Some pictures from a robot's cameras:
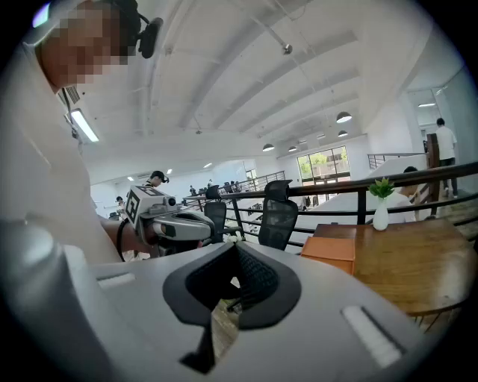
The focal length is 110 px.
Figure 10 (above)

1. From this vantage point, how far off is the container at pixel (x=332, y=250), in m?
0.39 meters.
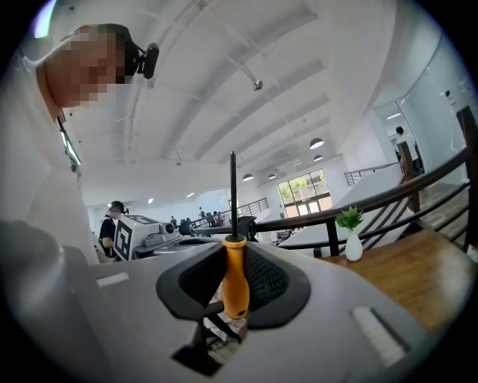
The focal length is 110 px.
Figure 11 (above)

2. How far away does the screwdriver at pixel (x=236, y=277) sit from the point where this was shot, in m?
0.10 meters.
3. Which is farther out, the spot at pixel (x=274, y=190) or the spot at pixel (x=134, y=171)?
The spot at pixel (x=274, y=190).
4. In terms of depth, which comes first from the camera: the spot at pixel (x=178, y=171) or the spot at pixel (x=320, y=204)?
The spot at pixel (x=178, y=171).
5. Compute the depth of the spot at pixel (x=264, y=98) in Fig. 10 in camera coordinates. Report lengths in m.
3.26 meters.
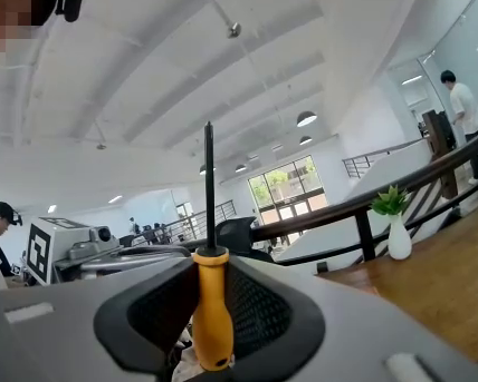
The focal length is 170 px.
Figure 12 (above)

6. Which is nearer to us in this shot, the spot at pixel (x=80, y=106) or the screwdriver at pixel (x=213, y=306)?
The screwdriver at pixel (x=213, y=306).
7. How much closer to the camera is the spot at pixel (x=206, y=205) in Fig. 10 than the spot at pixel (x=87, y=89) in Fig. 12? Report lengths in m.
0.32 meters.
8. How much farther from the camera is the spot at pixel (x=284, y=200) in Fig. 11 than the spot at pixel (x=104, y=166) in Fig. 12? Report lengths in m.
3.31 meters.
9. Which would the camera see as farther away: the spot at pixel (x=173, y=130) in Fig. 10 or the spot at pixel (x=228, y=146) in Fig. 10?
The spot at pixel (x=228, y=146) in Fig. 10.
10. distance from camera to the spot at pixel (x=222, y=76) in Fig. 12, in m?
3.28 meters.
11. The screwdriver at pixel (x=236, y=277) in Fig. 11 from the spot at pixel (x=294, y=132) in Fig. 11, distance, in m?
5.78 meters.
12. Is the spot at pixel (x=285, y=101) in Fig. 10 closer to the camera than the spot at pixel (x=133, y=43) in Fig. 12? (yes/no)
No.
